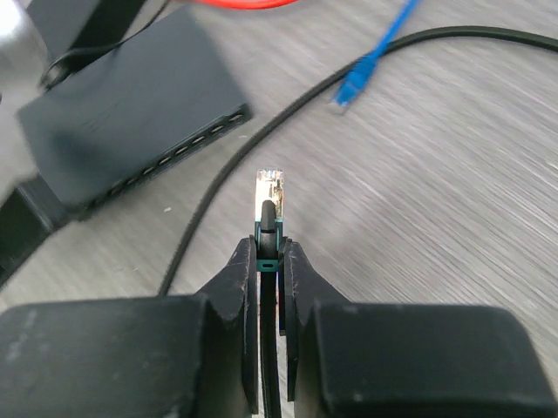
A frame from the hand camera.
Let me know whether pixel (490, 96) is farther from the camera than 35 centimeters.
nope
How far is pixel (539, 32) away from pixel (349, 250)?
20.3 centimeters
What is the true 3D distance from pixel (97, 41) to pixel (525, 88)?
31.7 centimeters
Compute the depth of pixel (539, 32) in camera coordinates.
23.7 centimeters
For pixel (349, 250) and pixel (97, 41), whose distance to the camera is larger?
pixel (97, 41)
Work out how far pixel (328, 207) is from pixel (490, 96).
13.6 centimeters
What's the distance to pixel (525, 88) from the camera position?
23.1 centimeters
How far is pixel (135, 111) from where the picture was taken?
24.6 centimeters
